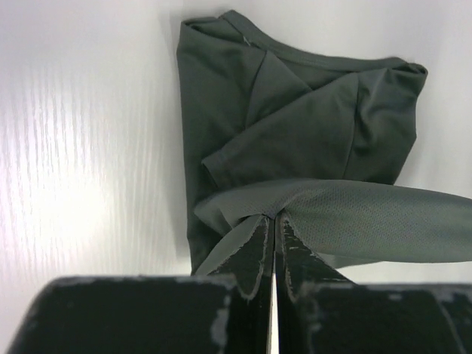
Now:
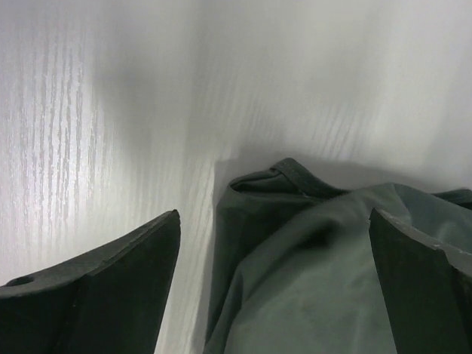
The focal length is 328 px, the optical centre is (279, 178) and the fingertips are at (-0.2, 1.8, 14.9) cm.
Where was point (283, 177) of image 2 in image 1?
[230, 24]
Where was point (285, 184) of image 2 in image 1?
[231, 30]
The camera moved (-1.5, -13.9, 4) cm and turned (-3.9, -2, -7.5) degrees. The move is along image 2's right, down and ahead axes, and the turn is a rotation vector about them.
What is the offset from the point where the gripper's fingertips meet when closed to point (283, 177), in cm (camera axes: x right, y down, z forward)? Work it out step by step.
Match in image 1: (230, 24)
Lens distortion: small
Corrected for the turn = (230, 24) rotated by (3.9, 2, 7.5) degrees = (263, -8)
Shift in y = -8 − 177 = -185 px
Pixels from centre = -8 − 178 = -186 px
Depth = (focal length × move down − pixels from centre × move ahead) ÷ shift = (328 × (-13.9) − (-186) × 4) ÷ (-185) = (-4559.2 − (-744)) ÷ (-185) = -3815.2 ÷ (-185) = 20.6 cm
Right of the camera = (x − centre x) × depth ÷ focal length = (283 − 279) × 20.6 ÷ 328 = 0.3 cm
Down from the camera = (y − centre y) × depth ÷ focal length = (177 − 178) × 20.6 ÷ 328 = -0.1 cm
From the fingertips = (right, down, depth) − fingertips = (0.3, -0.1, 20.6) − (-0.2, 1.8, 14.9) = (0.5, -1.9, 5.7) cm
Between the fingers? no
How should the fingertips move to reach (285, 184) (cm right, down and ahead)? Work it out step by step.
Match in image 1: (231, 30)
Lens distortion: small
Corrected for the turn = (231, 30) rotated by (3.9, 2, 7.5) degrees = (263, -2)
Shift in y = -2 − 184 = -186 px
Pixels from centre = -2 − 178 = -180 px
Depth = (focal length × move down − pixels from centre × move ahead) ÷ shift = (328 × (-13.9) − (-180) × 4) ÷ (-186) = (-4559.2 − (-720)) ÷ (-186) = -3839.2 ÷ (-186) = 20.6 cm
Right of the camera = (x − centre x) × depth ÷ focal length = (285 − 279) × 20.6 ÷ 328 = 0.4 cm
Down from the camera = (y − centre y) × depth ÷ focal length = (184 − 178) × 20.6 ÷ 328 = 0.4 cm
From the fingertips = (right, down, depth) − fingertips = (0.4, 0.4, 20.6) − (-0.2, 1.8, 14.9) = (0.6, -1.4, 5.7) cm
Between the fingers? no
